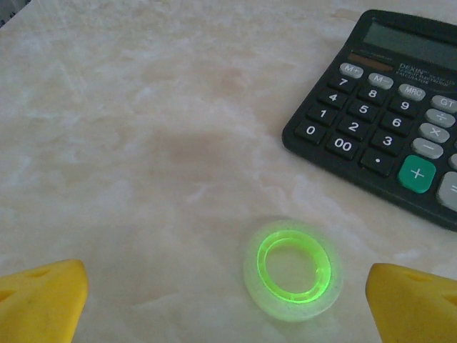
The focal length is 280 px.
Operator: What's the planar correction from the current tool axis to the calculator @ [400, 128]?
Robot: 110 mm right and 20 mm up
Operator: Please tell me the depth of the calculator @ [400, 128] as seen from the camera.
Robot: 176 mm
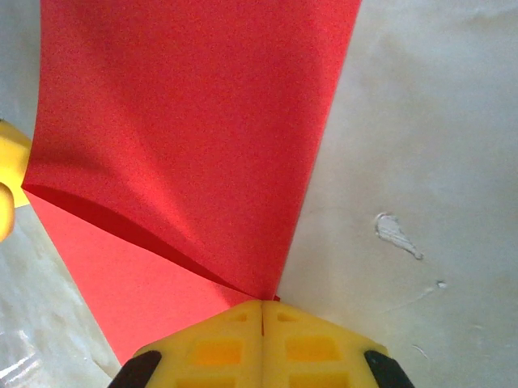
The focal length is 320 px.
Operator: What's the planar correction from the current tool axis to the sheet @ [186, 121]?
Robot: 22 mm left and 52 mm up
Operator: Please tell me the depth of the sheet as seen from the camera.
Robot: 93 mm
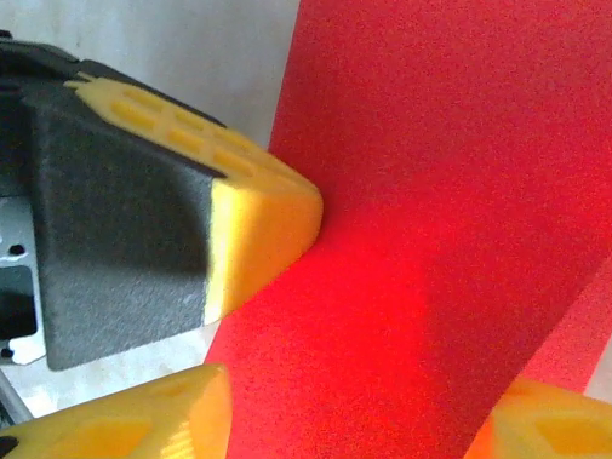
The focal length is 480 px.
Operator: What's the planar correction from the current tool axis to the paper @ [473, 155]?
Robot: 29 mm right and 37 mm up
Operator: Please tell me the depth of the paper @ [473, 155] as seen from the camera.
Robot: 106 mm
